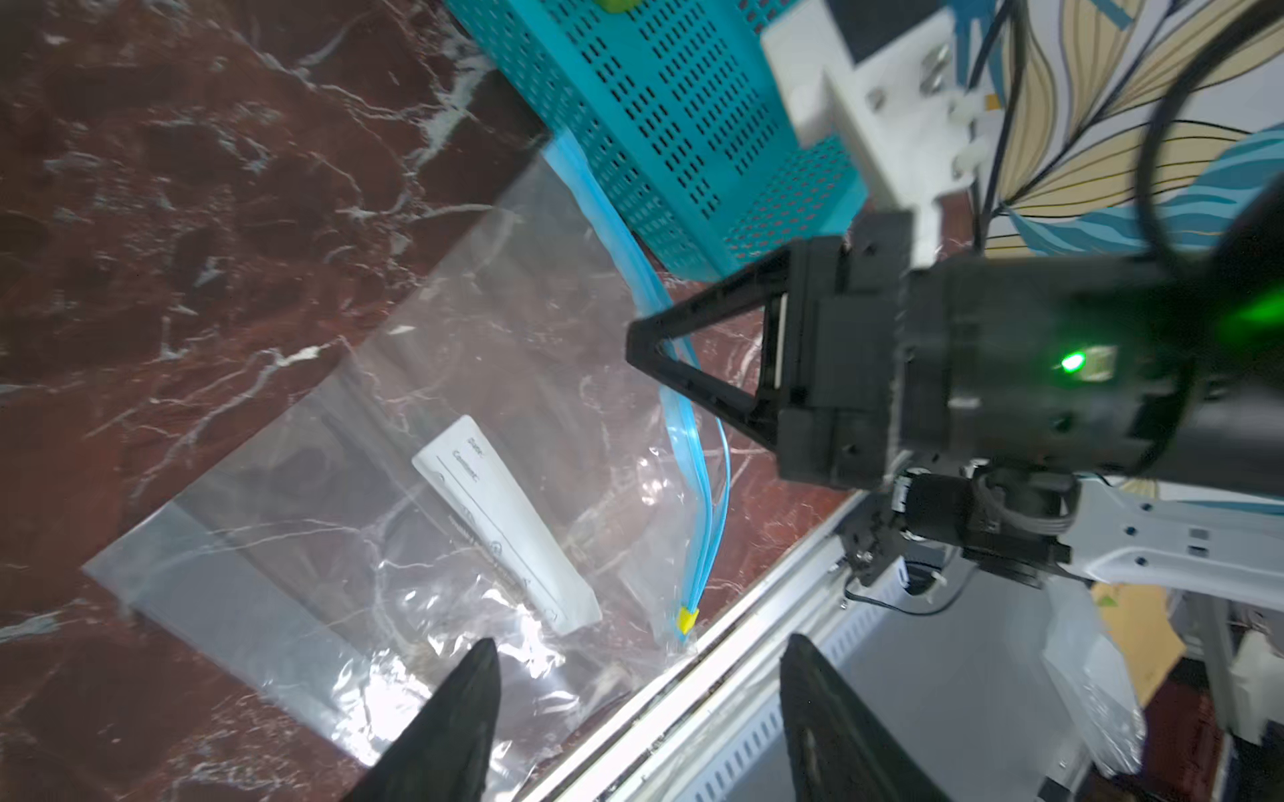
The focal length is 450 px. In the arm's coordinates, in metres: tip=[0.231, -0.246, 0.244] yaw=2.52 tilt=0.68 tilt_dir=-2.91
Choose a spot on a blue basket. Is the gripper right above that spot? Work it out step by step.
Blue basket: pixel (657, 85)
Going straight down, the gripper lands at: (479, 489)
Gap right in the picture ≈ 0.131 m
Gap up in the picture ≈ 0.289 m
Picture right, in the arm's axes = (cos(yaw), sin(yaw)) = (cos(2.52), sin(2.52)) = (-0.813, 0.582)
Picture up, in the arm's axes = (-sin(yaw), cos(yaw)) = (-0.582, -0.813)
Move = gap right × picture right + gap up × picture up = 0.131 × (-0.813, 0.582) + 0.289 × (-0.582, -0.813) = (-0.275, -0.159) m
Target = tip + move = (0.231, -0.246) + (-0.275, -0.159) = (-0.044, -0.405) m
Distance to move = √((-0.275)² + (-0.159)²) = 0.318 m
Lined up (within 0.02 m)? 0.318 ≥ 0.02, so no
